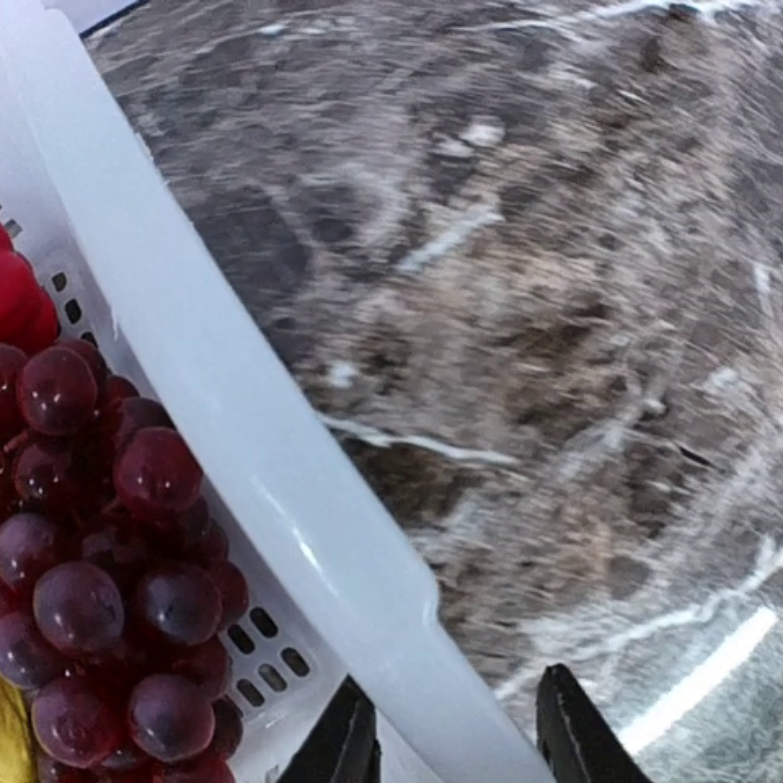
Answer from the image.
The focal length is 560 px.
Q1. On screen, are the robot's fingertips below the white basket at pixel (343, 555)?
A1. Yes

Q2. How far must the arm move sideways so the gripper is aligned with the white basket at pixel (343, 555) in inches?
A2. Left: 0.6 inches

